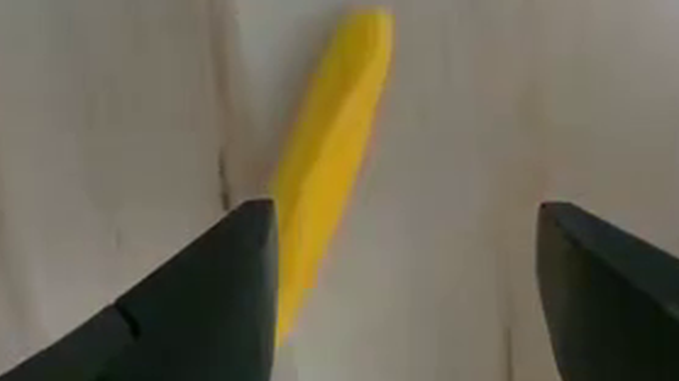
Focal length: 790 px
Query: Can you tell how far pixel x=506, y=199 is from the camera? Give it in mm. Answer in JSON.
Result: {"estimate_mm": 165}
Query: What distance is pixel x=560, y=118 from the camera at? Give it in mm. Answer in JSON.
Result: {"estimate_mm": 163}
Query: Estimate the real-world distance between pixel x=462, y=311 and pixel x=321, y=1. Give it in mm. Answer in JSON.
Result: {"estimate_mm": 70}
